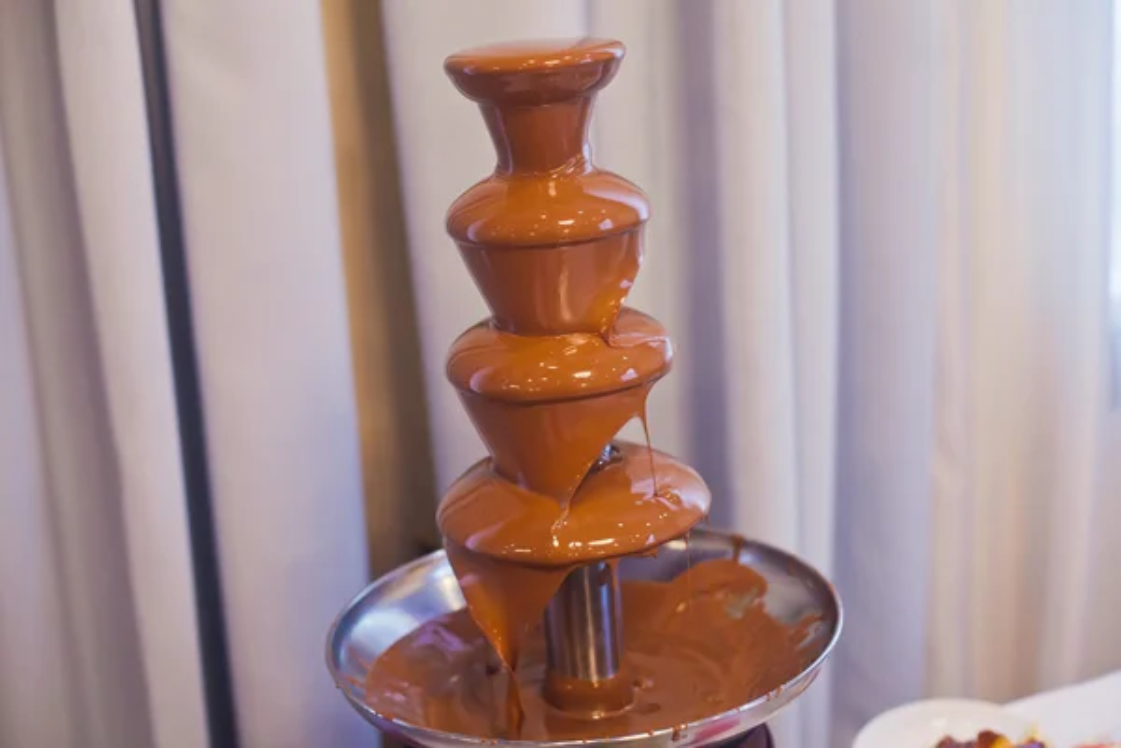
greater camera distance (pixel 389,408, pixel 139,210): pixel 389,408
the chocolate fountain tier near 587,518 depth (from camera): 1.26 m
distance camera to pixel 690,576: 1.47 m
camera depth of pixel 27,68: 1.42 m
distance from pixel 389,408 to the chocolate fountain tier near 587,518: 0.45 m
